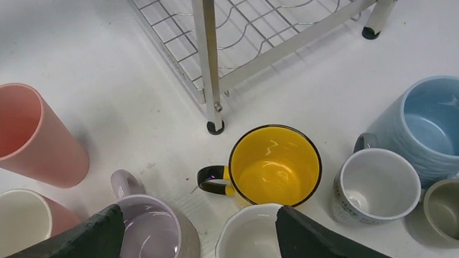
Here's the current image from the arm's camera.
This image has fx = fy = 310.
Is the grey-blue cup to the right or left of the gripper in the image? Right.
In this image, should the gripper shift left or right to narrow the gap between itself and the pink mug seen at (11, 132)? Left.
